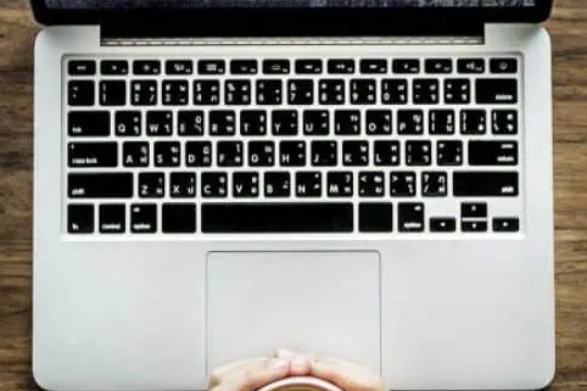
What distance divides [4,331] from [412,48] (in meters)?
0.42

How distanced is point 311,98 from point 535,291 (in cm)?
24

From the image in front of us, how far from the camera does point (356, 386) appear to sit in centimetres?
85

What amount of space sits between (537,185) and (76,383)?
1.34 feet

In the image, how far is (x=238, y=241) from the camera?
2.88 ft

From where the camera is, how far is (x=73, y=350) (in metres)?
0.89

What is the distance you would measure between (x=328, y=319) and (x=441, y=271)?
10 cm

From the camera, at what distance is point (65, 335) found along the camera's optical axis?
89 centimetres

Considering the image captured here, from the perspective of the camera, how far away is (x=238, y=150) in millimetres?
875

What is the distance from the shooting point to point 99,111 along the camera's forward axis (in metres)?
0.88

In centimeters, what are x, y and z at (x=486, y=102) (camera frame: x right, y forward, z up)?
(16, 88, 8)

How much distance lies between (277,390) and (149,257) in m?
0.15

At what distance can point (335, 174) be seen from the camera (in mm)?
876

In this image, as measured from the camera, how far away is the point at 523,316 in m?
0.88

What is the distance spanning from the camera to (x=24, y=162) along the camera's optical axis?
916 mm

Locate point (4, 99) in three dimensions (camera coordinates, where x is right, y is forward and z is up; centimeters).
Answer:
(-25, 92, 8)

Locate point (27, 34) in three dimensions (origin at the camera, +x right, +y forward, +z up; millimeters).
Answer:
(-228, 920, 138)

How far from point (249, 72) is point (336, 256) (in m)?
0.17
